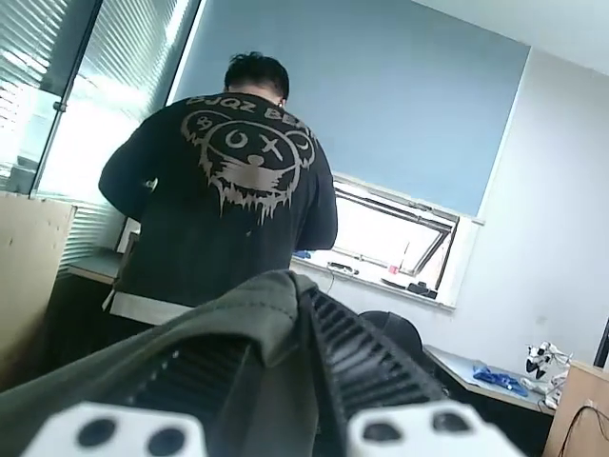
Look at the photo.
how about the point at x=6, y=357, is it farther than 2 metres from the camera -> no
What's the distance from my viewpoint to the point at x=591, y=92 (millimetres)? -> 2263 millimetres
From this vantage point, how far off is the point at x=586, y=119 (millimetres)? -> 2265 millimetres
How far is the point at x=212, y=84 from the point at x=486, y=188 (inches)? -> 58.1 inches
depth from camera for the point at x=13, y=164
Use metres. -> 1.225 metres
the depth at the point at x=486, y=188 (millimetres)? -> 2222 millimetres
